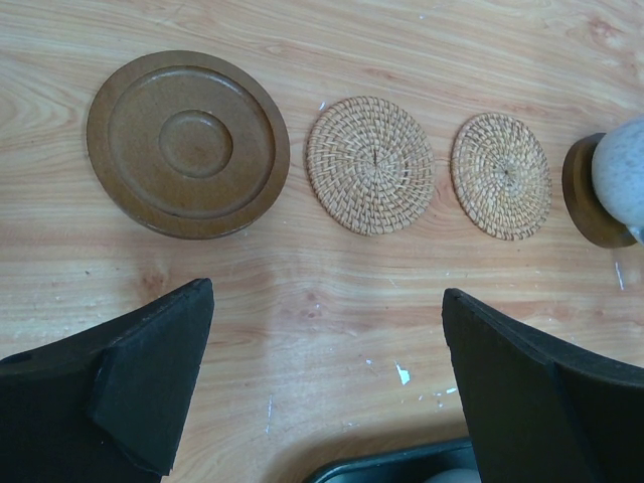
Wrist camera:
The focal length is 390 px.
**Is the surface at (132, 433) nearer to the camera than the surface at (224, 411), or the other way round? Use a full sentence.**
Between the surface at (224, 411) and the surface at (132, 433), the one closer to the camera is the surface at (132, 433).

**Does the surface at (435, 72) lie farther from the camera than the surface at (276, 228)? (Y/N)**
Y

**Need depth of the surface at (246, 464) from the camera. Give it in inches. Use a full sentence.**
Along the camera's viewing axis, the surface at (246, 464) is 8.7 in out.

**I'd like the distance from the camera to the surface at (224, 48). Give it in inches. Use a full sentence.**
The z-distance from the camera to the surface at (224, 48) is 9.7 in.

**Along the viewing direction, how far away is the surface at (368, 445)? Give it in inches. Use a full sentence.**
The range from the camera to the surface at (368, 445) is 9.8 in.

